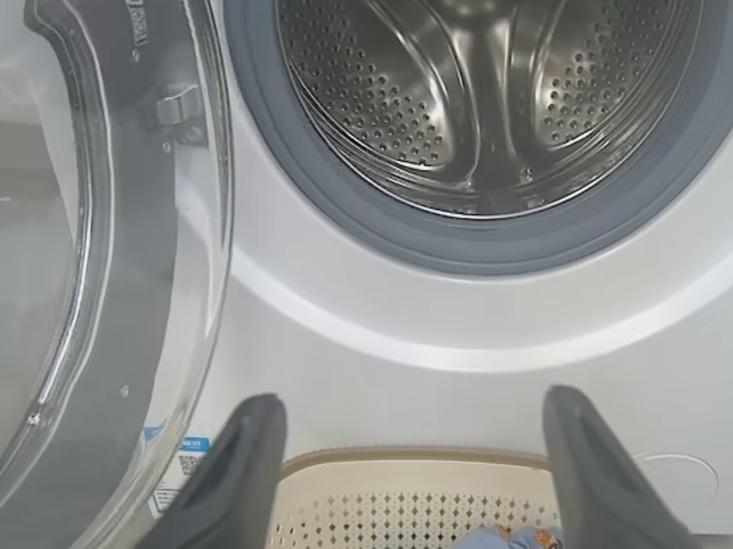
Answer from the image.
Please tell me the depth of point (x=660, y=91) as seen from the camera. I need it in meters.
0.433 m

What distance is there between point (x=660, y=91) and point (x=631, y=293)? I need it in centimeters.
14.7 cm

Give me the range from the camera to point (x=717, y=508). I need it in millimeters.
573 mm

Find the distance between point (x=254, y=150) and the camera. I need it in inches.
17.7 in

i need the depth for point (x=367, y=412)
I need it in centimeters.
54.4 cm

